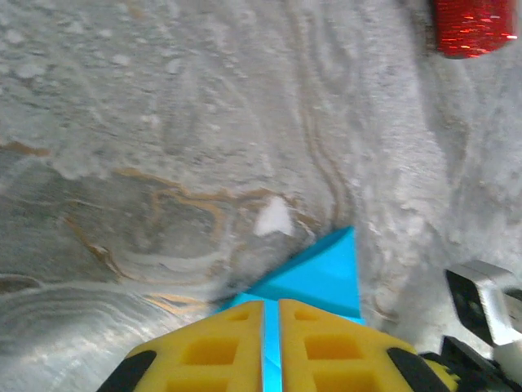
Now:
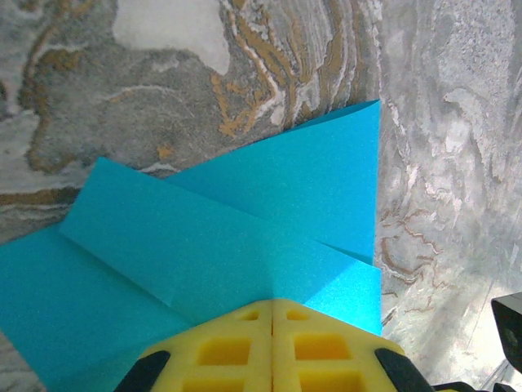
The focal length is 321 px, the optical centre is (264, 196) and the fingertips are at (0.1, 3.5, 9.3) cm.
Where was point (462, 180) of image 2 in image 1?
[425, 249]
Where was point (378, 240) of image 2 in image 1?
[369, 297]
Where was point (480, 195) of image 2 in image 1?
[442, 256]
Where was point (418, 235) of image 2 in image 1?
[397, 290]
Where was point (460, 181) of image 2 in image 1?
[423, 250]
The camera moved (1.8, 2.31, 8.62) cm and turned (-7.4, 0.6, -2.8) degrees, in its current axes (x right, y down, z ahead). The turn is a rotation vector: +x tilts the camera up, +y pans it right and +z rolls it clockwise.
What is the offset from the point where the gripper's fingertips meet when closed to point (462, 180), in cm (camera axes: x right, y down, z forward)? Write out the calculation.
Match in image 1: (425, 249)
Lens distortion: small
Corrected for the turn = (425, 249) rotated by (7.4, -0.6, 2.8) degrees = (417, 214)
Disparity in x = 417 - 462 = -45 px
Pixels from centre = 417 - 264 = 153 px
Depth = (focal length · move right - pixels from centre · move ahead) / disparity = (321 · 1.8 - 153 · 8.62) / (-45) = (577.8 - 1318.86) / (-45) = -741.06 / (-45) = 16.5 cm
Right of the camera = (x - centre x) · depth / focal length = (462 - 264) · 16.5 / 321 = 10.2 cm
Down from the camera = (y - centre y) · depth / focal length = (180 - 196) · 16.5 / 321 = -0.8 cm
Offset = (right, down, depth) - fingertips = (10.2, -0.8, 16.5) - (0.1, 3.5, 9.3) = (10.1, -4.3, 7.2) cm
Between the fingers? no
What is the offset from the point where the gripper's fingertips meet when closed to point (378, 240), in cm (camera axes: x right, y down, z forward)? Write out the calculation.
Match in image 1: (369, 297)
Lens distortion: small
Corrected for the turn = (369, 297) rotated by (7.4, -0.6, 2.8) degrees = (358, 257)
Disparity in x = 358 - 378 = -20 px
Pixels from centre = 358 - 264 = 94 px
Depth = (focal length · move right - pixels from centre · move ahead) / disparity = (321 · 1.8 - 94 · 8.62) / (-20) = (577.8 - 810.28) / (-20) = -232.48 / (-20) = 11.6 cm
Right of the camera = (x - centre x) · depth / focal length = (378 - 264) · 11.6 / 321 = 4.1 cm
Down from the camera = (y - centre y) · depth / focal length = (240 - 196) · 11.6 / 321 = 1.6 cm
Offset = (right, down, depth) - fingertips = (4.1, 1.6, 11.6) - (0.1, 3.5, 9.3) = (4.0, -1.9, 2.3) cm
Between the fingers? no
